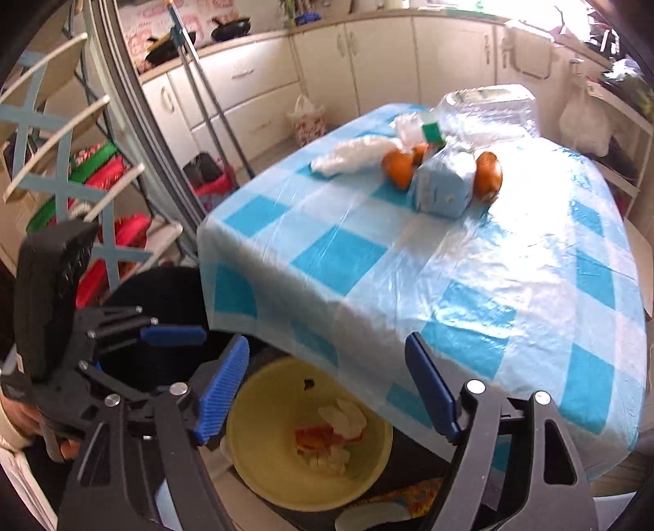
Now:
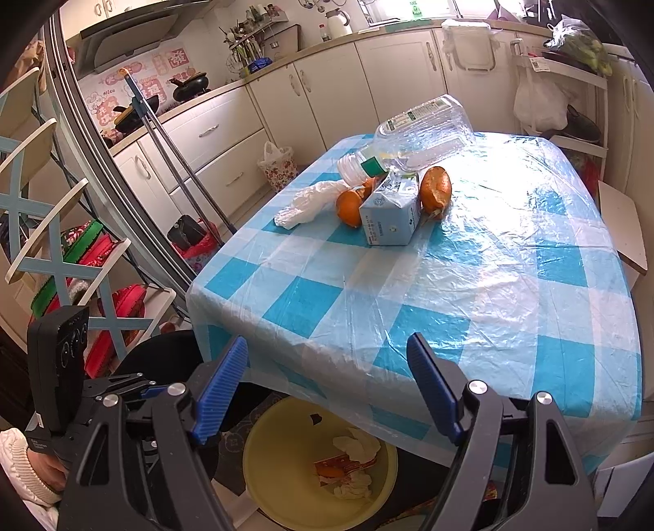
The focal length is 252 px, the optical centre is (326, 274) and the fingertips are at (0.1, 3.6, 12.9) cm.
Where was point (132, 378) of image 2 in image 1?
[128, 314]
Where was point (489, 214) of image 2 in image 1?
[535, 212]
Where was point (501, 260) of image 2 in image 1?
[546, 260]
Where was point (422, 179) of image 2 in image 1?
[477, 159]
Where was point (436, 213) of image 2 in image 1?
[491, 195]
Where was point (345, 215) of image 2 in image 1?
[396, 174]
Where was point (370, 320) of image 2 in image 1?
[417, 288]
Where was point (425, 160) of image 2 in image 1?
[485, 140]
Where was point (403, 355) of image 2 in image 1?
[450, 335]
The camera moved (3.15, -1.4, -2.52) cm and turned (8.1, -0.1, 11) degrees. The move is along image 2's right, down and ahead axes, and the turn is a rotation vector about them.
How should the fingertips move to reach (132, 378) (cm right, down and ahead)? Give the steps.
Match in image 1: (128, 314)
Lens distortion: too large to triangulate
Depth: about 17.4 cm
Right of the camera: about -18.9 cm
Down from the camera: about 10.2 cm
Offset = (right, down, depth) - fingertips = (-18.9, 10.2, 17.4) - (0.1, 3.6, 12.9) = (-19.0, 6.6, 4.5) cm
Between the fingers? no
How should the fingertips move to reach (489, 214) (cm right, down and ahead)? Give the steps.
Match in image 1: (535, 212)
Lens distortion: too large to triangulate
Depth: about 22.3 cm
Right of the camera: about 17.5 cm
Down from the camera: about -6.4 cm
Offset = (right, down, depth) - fingertips = (17.5, -6.4, 22.3) - (0.1, 3.6, 12.9) = (17.4, -10.0, 9.4) cm
Between the fingers? no
